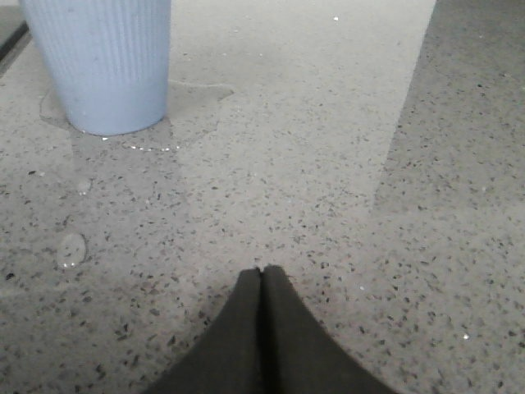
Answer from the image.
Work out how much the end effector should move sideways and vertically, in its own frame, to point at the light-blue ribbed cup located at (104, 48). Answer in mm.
74 millimeters left, 65 millimeters up
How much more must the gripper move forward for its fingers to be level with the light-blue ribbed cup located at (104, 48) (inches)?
about 4.0 inches
